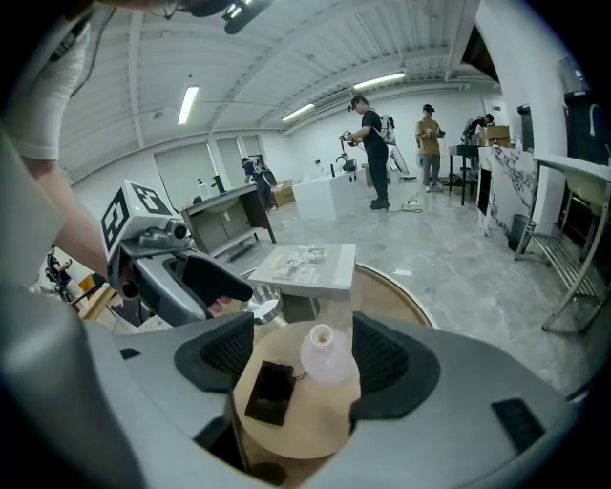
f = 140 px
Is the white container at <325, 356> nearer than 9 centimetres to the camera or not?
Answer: Nope.
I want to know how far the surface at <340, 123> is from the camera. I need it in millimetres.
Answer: 3943 millimetres.
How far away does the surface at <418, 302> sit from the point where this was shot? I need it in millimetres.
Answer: 221 millimetres.
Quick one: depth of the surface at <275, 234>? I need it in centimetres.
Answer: 214.1 centimetres.
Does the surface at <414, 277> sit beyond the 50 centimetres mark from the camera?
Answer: Yep.
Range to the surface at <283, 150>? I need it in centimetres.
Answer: 535.7 centimetres.
